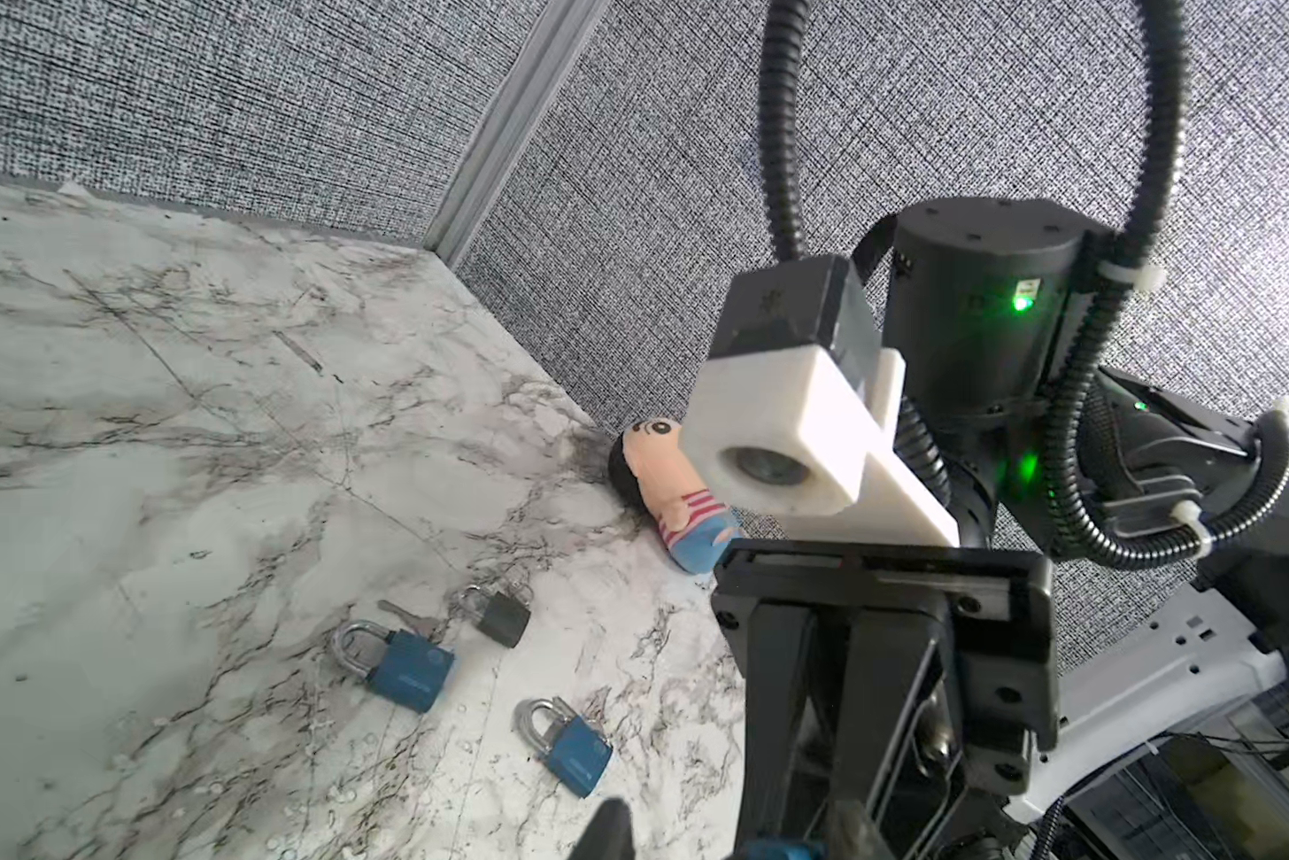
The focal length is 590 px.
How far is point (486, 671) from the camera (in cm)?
38.5
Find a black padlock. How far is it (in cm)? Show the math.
Pixel: (499, 611)
Edges: (463, 594), (524, 631)
Apparent size = √((524 - 463)² + (631 - 594)²) = 71 px
Physical size ≈ 4.8 cm
Depth = focal length × physical size / apparent size = 590 × 4.8 / 71 = 39.9 cm
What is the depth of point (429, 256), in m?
0.719
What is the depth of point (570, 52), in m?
0.698
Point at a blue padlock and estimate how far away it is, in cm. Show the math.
Pixel: (575, 752)
Edges: (524, 701), (600, 777)
Apparent size = √((600 - 524)² + (777 - 701)²) = 107 px
Physical size ≈ 6.6 cm
Depth = focal length × physical size / apparent size = 590 × 6.6 / 107 = 36.4 cm
